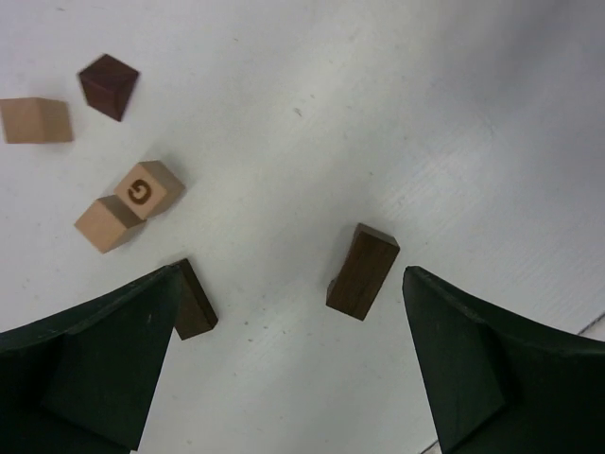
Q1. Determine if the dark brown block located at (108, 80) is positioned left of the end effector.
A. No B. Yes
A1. B

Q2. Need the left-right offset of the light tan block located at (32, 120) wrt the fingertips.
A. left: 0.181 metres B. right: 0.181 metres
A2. A

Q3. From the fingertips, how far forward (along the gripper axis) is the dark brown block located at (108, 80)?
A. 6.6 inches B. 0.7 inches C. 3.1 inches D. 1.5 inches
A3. A

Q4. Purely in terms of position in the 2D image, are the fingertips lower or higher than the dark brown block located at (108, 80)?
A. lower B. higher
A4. A

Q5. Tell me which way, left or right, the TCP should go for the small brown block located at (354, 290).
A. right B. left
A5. A

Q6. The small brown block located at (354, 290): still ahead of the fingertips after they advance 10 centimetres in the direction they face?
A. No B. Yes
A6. A

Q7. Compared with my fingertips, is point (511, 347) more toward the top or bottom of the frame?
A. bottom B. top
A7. A

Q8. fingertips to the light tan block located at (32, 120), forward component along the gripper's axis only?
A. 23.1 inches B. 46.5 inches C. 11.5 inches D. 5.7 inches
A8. D

